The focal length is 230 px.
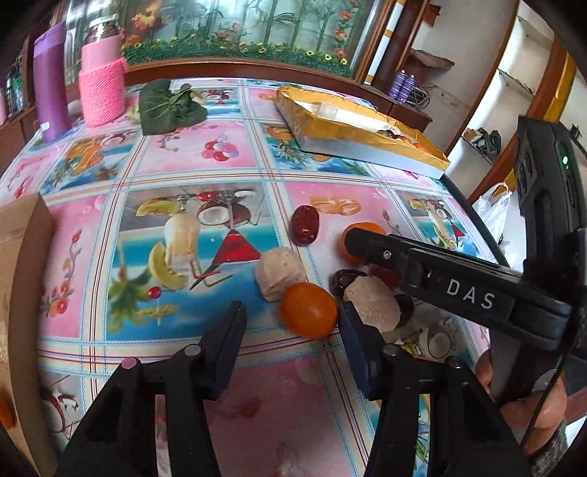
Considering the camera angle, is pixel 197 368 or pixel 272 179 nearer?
pixel 197 368

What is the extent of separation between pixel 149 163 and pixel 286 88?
0.274m

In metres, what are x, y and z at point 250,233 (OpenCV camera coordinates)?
(-0.031, -0.010, 0.163)

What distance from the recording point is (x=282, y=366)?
11.3 cm

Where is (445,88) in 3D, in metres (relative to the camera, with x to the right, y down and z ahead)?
(1.064, -1.103, 1.000)

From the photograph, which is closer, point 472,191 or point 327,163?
point 327,163

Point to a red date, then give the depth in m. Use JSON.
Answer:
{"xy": [305, 224], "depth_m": 0.159}

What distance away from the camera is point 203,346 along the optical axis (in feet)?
0.249

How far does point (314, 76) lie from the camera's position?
0.968 meters

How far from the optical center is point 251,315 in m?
0.127

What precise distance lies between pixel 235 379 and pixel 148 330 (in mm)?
57

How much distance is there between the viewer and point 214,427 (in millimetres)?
82

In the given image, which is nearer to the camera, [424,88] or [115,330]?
[115,330]

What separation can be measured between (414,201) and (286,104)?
22.1cm

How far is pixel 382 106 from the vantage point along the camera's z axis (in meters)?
1.110

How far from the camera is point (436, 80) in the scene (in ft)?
3.393

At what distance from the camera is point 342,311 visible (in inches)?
4.20

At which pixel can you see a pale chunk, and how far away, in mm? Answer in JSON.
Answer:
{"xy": [280, 272], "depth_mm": 121}

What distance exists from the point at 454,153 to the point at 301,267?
4.444ft

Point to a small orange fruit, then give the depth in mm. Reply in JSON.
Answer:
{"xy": [309, 310], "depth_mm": 107}
